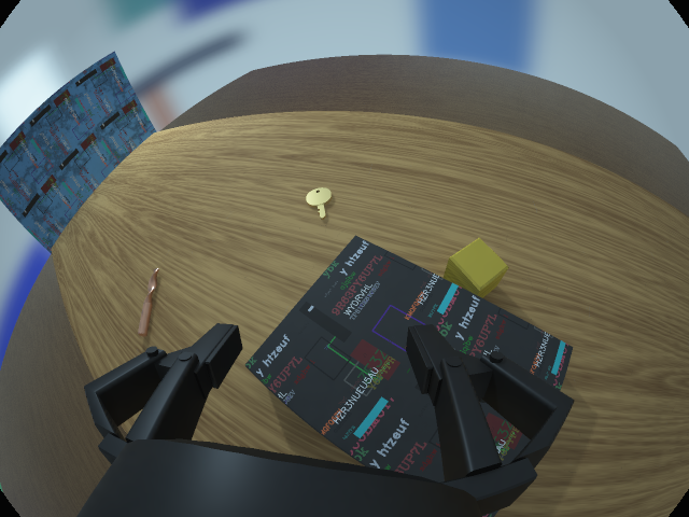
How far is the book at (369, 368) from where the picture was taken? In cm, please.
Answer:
13.3 centimetres
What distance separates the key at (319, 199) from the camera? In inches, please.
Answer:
10.0 inches
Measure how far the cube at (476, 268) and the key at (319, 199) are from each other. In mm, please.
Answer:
164 millimetres
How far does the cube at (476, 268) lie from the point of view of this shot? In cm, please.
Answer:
15.2 centimetres
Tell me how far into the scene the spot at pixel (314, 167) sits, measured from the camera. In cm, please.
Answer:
29.6 centimetres
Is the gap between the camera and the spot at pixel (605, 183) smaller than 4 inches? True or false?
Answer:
false
